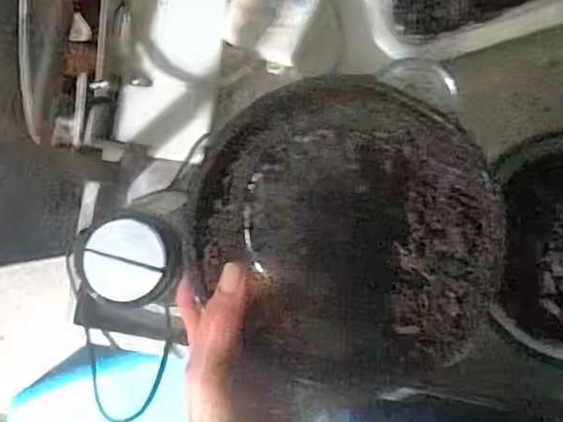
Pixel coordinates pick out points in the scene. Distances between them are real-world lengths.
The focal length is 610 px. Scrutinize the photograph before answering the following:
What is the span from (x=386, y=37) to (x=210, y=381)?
293 mm

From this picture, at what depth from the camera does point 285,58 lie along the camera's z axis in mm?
562

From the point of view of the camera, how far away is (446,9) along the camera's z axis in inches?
18.67

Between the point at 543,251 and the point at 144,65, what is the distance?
39.2cm

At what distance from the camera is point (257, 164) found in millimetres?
419

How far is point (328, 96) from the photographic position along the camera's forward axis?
394 mm

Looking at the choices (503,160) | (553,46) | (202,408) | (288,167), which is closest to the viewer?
(202,408)

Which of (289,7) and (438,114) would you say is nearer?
(438,114)

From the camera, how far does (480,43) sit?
0.458 m

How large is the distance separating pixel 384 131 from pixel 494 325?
0.195 m

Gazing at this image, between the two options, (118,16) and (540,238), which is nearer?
(540,238)

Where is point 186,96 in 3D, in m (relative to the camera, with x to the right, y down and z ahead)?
(-0.090, -0.109, 0.581)

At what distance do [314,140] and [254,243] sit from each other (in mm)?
84

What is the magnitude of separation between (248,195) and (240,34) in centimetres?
20.4

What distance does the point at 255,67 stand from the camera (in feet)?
1.865

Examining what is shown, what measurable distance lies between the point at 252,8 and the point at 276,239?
0.797ft

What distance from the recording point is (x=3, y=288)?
1.370 metres

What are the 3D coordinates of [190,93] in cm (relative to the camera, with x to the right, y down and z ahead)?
(-8.6, -11.3, 58.0)

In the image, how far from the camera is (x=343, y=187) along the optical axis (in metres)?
0.424

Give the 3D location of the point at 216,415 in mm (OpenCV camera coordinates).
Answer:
(-34, 107, 326)

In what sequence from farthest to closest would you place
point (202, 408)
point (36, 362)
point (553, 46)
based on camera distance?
1. point (36, 362)
2. point (553, 46)
3. point (202, 408)

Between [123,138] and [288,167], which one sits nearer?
[288,167]

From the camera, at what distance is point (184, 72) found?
1.893ft
